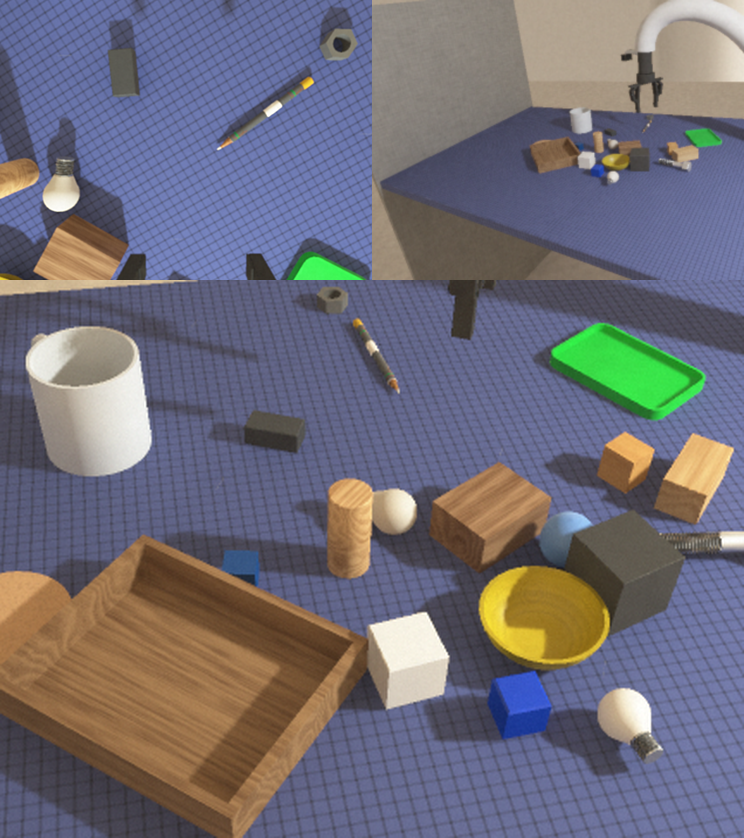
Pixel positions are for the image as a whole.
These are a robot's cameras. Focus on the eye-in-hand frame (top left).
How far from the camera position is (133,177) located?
0.900ft

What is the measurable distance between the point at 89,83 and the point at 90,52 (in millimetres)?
31

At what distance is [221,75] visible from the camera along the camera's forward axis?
0.260m

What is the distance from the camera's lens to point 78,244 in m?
0.249

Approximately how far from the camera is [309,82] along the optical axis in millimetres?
250

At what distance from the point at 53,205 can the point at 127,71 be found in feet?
0.475

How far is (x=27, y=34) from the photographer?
0.263m

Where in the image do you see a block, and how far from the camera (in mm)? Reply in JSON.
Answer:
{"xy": [80, 257], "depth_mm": 250}

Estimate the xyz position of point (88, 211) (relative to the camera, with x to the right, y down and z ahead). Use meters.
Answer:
(-0.105, 0.077, 0.280)

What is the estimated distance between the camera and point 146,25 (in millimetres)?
258

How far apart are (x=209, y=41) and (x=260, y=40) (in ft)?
0.166

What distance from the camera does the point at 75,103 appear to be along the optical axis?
0.269 meters

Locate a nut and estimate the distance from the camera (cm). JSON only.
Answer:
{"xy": [345, 41], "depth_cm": 24.7}

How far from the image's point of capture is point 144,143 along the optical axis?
10.63 inches

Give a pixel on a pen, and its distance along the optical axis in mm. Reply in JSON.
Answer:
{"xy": [268, 112], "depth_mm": 254}

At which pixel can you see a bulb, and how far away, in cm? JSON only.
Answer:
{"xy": [62, 186], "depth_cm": 24.9}

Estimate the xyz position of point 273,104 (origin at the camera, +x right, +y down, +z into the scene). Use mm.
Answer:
(88, -35, 254)

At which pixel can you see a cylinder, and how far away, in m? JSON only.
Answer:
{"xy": [8, 178], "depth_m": 0.232}

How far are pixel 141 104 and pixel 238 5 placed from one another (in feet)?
0.449
